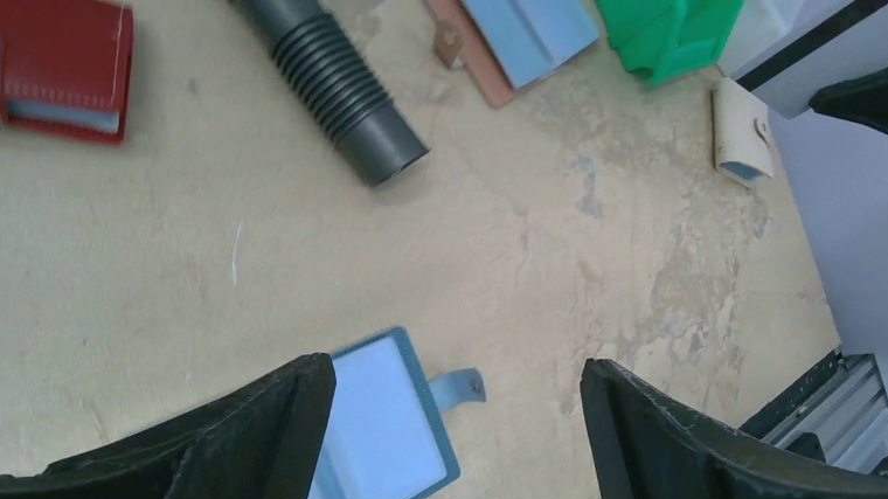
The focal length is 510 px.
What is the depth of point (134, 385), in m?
0.246
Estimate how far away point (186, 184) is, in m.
0.274
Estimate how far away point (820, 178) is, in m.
0.634
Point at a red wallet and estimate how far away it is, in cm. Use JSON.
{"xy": [54, 41], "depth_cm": 22.6}
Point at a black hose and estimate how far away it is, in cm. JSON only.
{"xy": [335, 87], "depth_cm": 28.8}
